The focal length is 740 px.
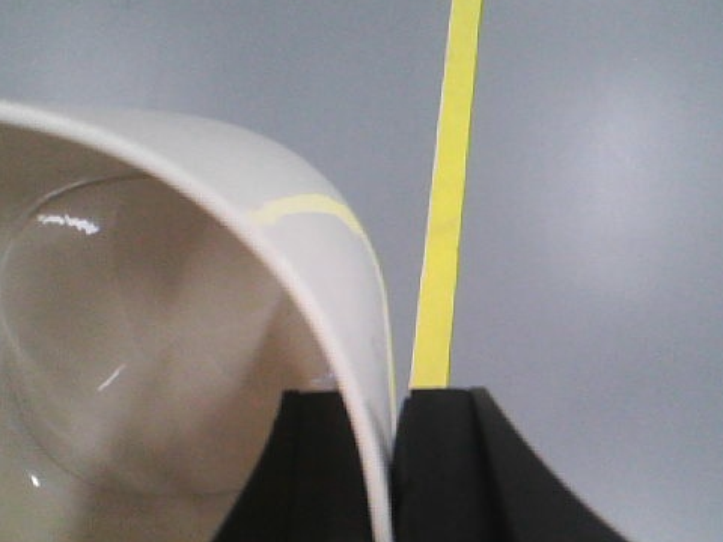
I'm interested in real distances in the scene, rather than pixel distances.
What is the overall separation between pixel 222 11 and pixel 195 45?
0.094 metres

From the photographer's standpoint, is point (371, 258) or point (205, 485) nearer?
point (371, 258)

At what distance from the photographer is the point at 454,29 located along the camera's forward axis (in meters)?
1.365

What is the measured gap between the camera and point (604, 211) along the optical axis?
3.895 ft

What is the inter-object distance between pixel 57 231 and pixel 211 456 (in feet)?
0.222

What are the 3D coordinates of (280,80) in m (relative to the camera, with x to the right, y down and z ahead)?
(-0.145, -0.345, 1.338)

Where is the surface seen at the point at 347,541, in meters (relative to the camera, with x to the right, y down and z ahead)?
(-0.002, 0.029, 0.082)

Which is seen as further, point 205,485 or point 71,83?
point 71,83

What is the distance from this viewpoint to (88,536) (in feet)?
0.633

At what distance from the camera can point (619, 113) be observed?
4.148 feet

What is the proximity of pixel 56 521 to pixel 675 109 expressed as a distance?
127.9 cm

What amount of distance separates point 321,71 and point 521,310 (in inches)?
22.45

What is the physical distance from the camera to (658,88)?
50.41 inches

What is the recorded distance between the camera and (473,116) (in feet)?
4.203

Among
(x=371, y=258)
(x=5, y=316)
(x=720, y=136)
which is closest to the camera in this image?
(x=371, y=258)

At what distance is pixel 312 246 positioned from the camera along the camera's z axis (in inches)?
4.37

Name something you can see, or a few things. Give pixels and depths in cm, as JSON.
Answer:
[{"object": "bin", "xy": [130, 327], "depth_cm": 19.9}]

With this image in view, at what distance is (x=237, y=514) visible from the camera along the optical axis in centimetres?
8.6
